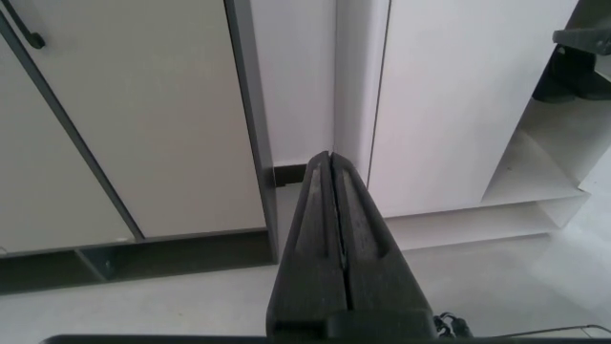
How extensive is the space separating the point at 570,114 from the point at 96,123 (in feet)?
2.915

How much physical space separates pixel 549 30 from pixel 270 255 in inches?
24.34

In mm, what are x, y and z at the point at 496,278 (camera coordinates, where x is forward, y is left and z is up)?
(682, -424, -226)

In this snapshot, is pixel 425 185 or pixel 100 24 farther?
pixel 425 185

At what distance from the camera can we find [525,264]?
0.703 meters

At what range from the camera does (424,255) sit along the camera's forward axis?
727 millimetres

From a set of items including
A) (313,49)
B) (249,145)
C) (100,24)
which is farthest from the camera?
(313,49)

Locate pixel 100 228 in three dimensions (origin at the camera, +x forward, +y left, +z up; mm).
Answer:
(565, 371, -96)

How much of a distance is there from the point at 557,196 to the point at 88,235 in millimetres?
942

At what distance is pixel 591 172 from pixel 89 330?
41.85 inches

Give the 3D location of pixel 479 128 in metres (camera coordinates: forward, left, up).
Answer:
(0.518, -0.292, 0.079)

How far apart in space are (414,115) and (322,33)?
0.274 meters

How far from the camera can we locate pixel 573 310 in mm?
632

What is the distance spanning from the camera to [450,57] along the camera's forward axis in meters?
0.431

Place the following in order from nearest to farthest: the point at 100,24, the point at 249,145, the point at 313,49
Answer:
1. the point at 100,24
2. the point at 249,145
3. the point at 313,49

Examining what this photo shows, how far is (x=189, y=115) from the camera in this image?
0.434 metres

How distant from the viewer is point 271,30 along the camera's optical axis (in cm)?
61.1

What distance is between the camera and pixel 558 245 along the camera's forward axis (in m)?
0.734

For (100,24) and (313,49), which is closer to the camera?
(100,24)

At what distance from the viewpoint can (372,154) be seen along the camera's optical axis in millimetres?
532

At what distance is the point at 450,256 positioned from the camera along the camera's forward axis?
723mm

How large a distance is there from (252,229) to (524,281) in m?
0.599

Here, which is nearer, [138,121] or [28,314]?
[138,121]
